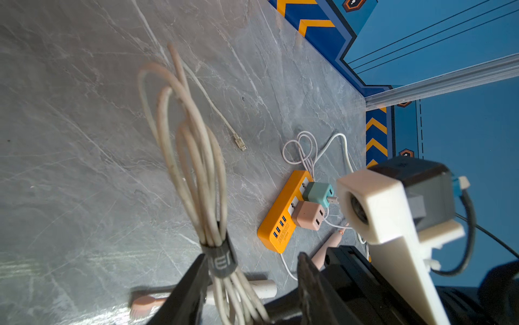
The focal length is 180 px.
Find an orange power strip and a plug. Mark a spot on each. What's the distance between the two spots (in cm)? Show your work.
Orange power strip: pixel (276, 228), depth: about 31.3 cm
Plug: pixel (309, 212), depth: about 31.9 cm
Gap in the image plane: about 6.2 cm
Depth gap = 31.9 - 31.3 = 0.6 cm
Straight-line distance = sqrt(gap in the image plane^2 + depth gap^2) = sqrt(6.2^2 + 0.6^2) = 6.2 cm
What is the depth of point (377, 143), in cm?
72.8
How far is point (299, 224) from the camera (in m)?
0.331
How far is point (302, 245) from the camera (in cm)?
40.5
